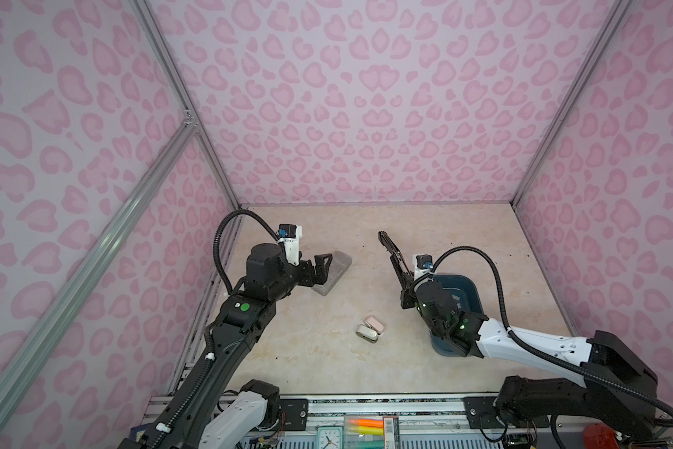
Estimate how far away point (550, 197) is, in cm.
106.6
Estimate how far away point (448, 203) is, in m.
1.260
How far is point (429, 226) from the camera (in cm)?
116.7
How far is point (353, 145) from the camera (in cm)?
106.8
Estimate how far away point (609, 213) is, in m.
0.825
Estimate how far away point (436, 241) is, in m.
1.114
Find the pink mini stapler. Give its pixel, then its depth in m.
(373, 323), 0.877 m
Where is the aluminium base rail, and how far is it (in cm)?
(461, 421), 74.0 cm
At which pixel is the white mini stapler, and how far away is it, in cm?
(364, 332), 86.0 cm
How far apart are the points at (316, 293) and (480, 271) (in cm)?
57.7
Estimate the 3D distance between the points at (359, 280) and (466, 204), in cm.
58.2
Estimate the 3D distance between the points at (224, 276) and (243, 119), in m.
0.642
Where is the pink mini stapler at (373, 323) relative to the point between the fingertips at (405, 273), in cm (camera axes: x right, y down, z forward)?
-8.8, 15.8, 5.5
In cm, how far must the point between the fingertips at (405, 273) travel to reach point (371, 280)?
20.9
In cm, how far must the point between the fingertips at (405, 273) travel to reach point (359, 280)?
23.4
